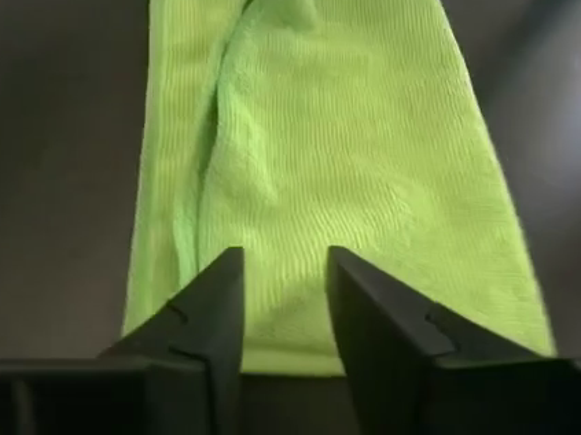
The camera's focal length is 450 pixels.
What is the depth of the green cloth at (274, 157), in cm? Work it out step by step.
True size ≈ 15.3 cm
Endpoints: (142, 157), (495, 157)
Apparent size = 495 − 142 = 353 px
Depth = focal length × true size / apparent size = 450 × 15.3 / 353 = 19.5 cm
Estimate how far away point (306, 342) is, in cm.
15.2
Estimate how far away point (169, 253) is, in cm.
15.7
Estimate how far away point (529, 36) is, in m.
0.294
